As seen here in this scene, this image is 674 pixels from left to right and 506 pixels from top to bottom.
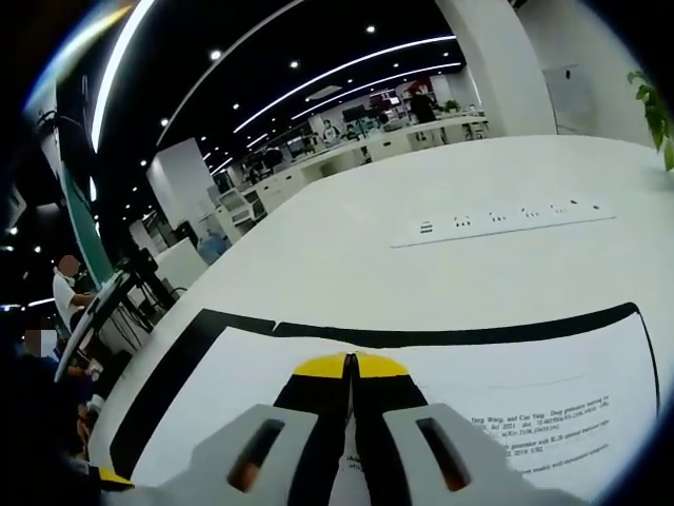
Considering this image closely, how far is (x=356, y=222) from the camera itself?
1.088ft

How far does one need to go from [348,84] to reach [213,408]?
6481mm

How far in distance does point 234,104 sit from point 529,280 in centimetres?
518.7

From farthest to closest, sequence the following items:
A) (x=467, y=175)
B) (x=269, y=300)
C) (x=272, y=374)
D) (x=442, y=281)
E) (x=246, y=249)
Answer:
(x=246, y=249)
(x=467, y=175)
(x=269, y=300)
(x=442, y=281)
(x=272, y=374)

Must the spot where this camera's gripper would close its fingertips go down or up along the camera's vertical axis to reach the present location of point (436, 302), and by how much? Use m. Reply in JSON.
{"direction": "up", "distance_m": 0.031}

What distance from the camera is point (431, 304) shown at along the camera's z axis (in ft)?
0.49

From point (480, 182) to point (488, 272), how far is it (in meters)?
0.22

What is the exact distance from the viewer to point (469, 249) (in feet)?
0.59

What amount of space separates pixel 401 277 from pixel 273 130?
19.653 ft

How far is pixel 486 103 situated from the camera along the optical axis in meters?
1.66

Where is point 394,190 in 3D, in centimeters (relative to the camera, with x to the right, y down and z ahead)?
(9.1, -12.8, 39.6)

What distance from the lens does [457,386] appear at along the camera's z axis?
86 millimetres

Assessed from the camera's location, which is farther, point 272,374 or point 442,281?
point 442,281

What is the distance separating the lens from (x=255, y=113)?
421.6cm

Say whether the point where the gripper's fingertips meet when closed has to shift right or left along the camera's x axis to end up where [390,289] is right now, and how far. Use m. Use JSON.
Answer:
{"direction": "right", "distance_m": 0.033}

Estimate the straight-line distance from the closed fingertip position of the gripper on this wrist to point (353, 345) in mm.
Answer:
18

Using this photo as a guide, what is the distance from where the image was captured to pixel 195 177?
359.5 cm

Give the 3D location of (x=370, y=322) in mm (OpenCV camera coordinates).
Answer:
(18, 47, 159)

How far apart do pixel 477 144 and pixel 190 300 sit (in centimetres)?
84.0

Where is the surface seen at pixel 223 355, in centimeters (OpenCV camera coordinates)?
(-11.9, 9.5, 17.9)

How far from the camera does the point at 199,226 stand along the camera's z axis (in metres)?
3.60

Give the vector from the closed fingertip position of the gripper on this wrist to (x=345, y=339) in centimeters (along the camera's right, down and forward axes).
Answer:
(-0.4, -0.4, 2.7)

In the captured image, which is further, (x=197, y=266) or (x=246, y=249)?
(x=197, y=266)

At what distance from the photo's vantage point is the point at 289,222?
480 mm

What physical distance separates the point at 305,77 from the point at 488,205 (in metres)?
5.32

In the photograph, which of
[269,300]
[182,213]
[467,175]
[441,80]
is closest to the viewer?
[269,300]
